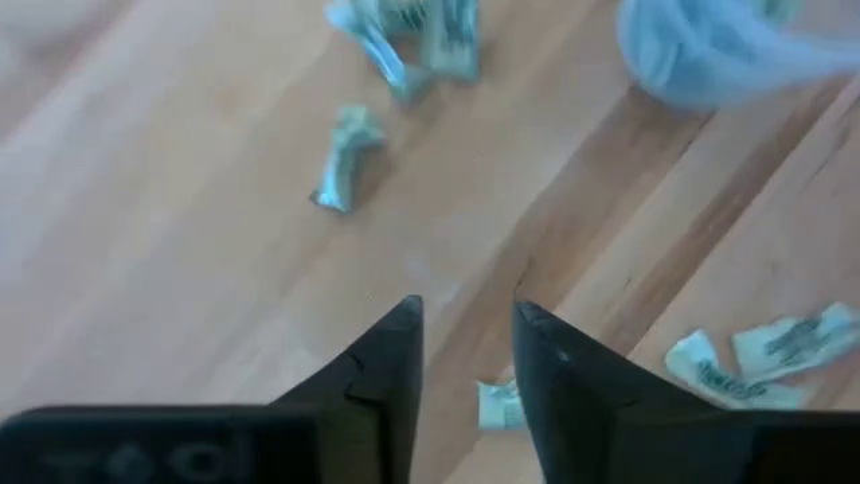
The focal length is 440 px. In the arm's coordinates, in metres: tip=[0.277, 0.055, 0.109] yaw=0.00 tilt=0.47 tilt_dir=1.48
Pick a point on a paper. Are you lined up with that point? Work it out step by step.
Paper: at (500, 405)
Spot straight below the gripper: (443, 310)
Offset right in the image ≈ 0.029 m
Offset up in the image ≈ -0.048 m
Image right, in the arm's axes = (cos(yaw), sin(yaw)) = (cos(0.00), sin(0.00)) = (1.000, 0.000)
Image up, in the arm's axes = (-sin(yaw), cos(yaw)) = (0.000, 1.000)
Move = offset right × image right + offset up × image up = 0.029 × (1.000, 0.000) + (-0.048) × (0.000, 1.000) = (0.029, -0.048) m
Goal = tip + move = (0.277, 0.055) + (0.029, -0.048) = (0.306, 0.007) m
Distance to move = √(0.029² + (-0.048)²) = 0.056 m
Lined up (within 0.02 m)? 0.056 ≥ 0.02, so no
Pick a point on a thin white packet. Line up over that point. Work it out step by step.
Thin white packet: at (789, 347)
Spot straight below the gripper: (443, 310)
Offset right in the image ≈ 0.177 m
Offset up in the image ≈ -0.020 m
Image right, in the arm's axes = (cos(yaw), sin(yaw)) = (cos(0.00), sin(0.00)) = (1.000, 0.000)
Image up, in the arm's axes = (-sin(yaw), cos(yaw)) = (0.000, 1.000)
Move = offset right × image right + offset up × image up = 0.177 × (1.000, 0.000) + (-0.020) × (0.000, 1.000) = (0.177, -0.020) m
Goal = tip + move = (0.277, 0.055) + (0.177, -0.020) = (0.454, 0.035) m
Distance to move = √(0.177² + (-0.020)²) = 0.178 m
Lined up before moving (within 0.02 m)? 0.178 ≥ 0.02, so no
